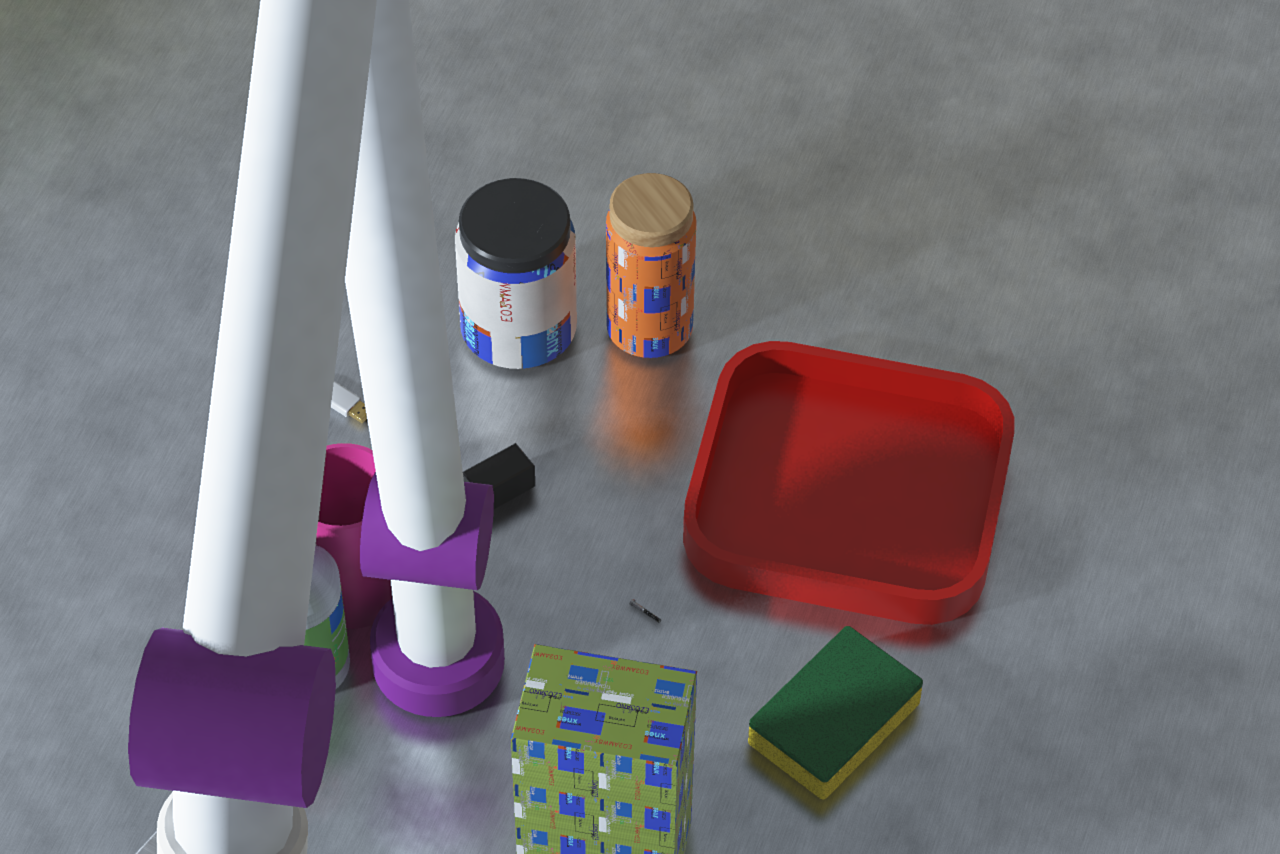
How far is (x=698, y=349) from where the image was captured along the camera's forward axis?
218.0 centimetres

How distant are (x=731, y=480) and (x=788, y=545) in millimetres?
65

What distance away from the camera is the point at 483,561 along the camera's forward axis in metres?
1.908

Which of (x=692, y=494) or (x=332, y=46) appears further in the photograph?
(x=692, y=494)

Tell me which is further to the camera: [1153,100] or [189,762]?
[1153,100]

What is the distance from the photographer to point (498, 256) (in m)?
2.075

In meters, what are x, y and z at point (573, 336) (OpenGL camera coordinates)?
(-0.046, 0.063, -2.177)

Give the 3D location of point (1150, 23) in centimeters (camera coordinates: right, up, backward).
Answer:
(38.7, 30.6, -237.0)

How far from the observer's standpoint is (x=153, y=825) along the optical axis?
195.2cm

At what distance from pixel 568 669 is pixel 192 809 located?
549 millimetres

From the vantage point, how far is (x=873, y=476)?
211.2 cm

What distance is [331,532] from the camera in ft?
6.403

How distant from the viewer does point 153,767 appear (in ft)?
4.104

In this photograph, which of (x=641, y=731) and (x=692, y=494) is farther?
(x=692, y=494)

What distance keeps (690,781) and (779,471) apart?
0.960 feet

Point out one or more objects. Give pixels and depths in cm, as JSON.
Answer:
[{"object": "jar", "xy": [516, 273], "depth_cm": 208.3}, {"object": "block", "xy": [504, 474], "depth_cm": 208.3}]

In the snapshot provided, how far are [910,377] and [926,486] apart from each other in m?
0.080

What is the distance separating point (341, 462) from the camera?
2.000 m
